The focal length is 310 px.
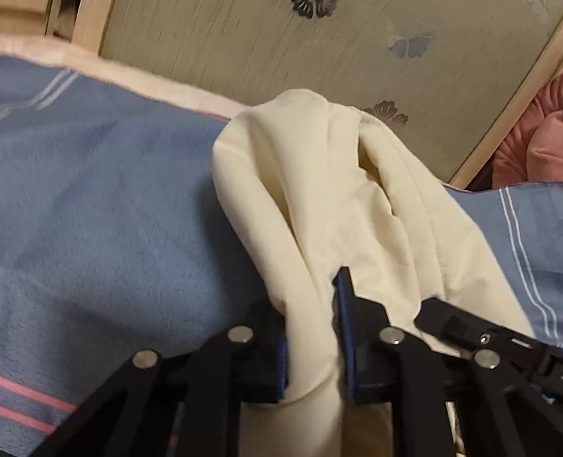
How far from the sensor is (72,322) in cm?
10.1

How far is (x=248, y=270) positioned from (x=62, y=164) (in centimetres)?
12.4

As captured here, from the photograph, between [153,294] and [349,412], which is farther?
[153,294]

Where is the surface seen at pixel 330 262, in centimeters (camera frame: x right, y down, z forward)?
(1.7, 1.2, 11.0)

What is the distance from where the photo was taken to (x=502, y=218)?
0.37m

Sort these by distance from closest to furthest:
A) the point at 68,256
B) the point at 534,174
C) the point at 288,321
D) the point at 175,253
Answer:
1. the point at 288,321
2. the point at 68,256
3. the point at 175,253
4. the point at 534,174

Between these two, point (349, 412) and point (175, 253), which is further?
point (175, 253)

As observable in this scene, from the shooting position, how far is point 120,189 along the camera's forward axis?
0.519ft

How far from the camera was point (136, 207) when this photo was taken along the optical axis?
0.16 m

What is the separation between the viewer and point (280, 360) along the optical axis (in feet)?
0.26

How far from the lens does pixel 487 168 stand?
0.61 metres

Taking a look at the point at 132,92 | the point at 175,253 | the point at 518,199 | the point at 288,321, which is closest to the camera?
the point at 288,321

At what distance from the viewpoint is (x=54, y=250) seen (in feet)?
0.38

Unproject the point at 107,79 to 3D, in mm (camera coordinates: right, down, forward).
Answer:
(-170, -136, 240)

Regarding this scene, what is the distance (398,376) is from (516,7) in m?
0.63

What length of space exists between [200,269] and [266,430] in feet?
0.30

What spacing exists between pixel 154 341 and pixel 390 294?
0.319 ft

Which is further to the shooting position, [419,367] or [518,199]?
[518,199]

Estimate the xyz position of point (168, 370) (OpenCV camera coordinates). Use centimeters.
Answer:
(-3.0, 3.8, 7.4)

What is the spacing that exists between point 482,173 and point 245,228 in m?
0.72

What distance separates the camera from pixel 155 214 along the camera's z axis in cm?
16.1

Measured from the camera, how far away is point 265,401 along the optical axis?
0.07m

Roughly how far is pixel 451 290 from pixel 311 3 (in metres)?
0.39
